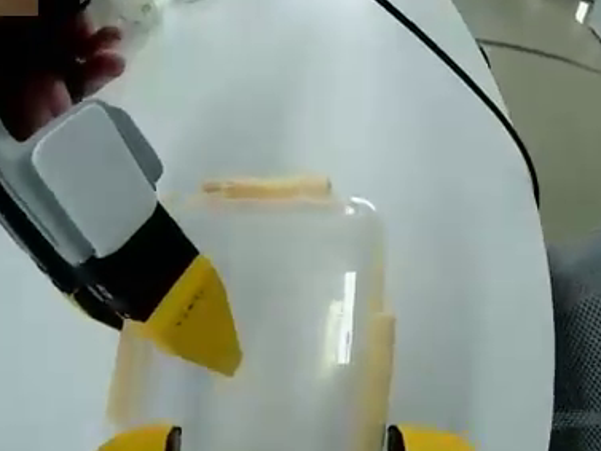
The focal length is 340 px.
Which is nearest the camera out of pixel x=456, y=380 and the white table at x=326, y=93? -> Pretty sure it's pixel x=456, y=380.
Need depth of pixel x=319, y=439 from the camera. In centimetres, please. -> Estimated at 16.4 cm.
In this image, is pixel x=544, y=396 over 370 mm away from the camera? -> Nope.
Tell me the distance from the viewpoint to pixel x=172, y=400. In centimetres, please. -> Somewhere near 18.7 cm.
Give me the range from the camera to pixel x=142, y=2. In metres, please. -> 0.412 m.
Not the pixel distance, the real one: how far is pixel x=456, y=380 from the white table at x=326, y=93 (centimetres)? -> Around 24.6 cm, point to point.
